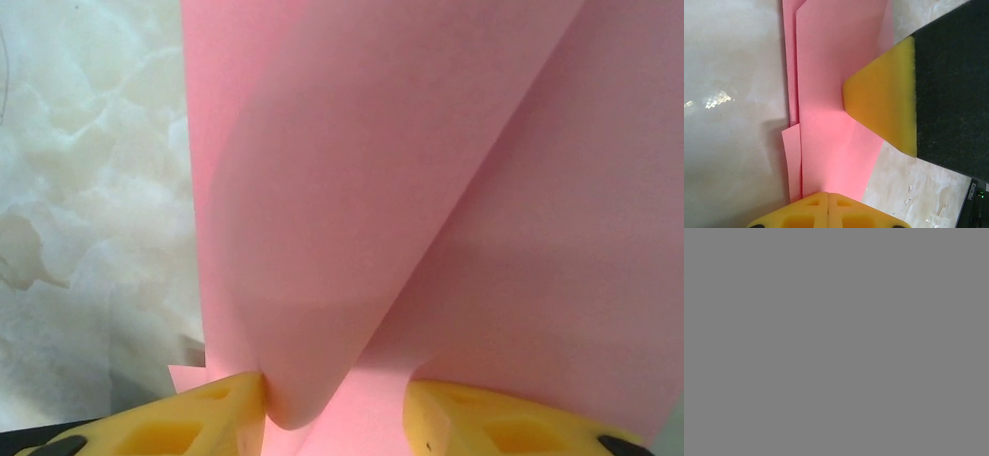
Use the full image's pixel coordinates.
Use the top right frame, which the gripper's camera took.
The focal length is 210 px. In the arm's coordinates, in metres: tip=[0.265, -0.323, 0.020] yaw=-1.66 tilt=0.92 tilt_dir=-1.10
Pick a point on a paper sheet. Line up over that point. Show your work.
Paper sheet: at (830, 105)
Spot straight below the gripper: (817, 199)
Error right in the picture: about 0.005 m
Error up in the picture: about 0.045 m
Picture right, in the arm's axes = (cos(yaw), sin(yaw)) = (cos(-1.66), sin(-1.66)) = (-0.089, -0.996)
Picture up, in the arm's axes = (-sin(yaw), cos(yaw)) = (0.996, -0.089)
Move = error right * picture right + error up * picture up = 0.005 * (-0.089, -0.996) + 0.045 * (0.996, -0.089) = (0.044, -0.009) m
New position = tip + move = (0.265, -0.323) + (0.044, -0.009) = (0.309, -0.332) m
Length of the move = sqrt(0.044^2 + (-0.009)^2) = 0.045 m
Lined up already (within 0.02 m)? 0.045 >= 0.02, so no
